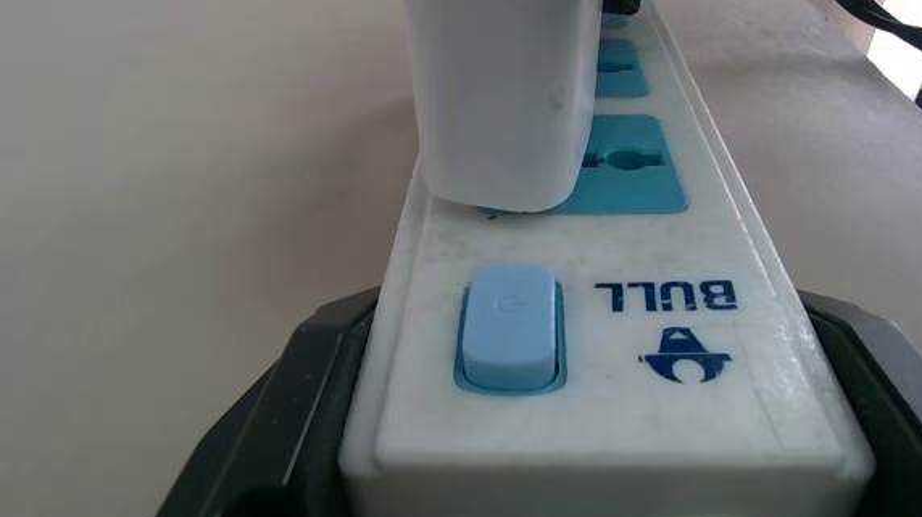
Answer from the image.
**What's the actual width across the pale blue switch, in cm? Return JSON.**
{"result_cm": 1.1}

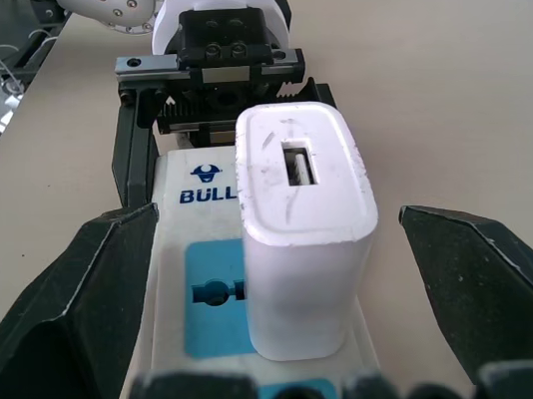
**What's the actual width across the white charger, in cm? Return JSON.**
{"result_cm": 2.5}

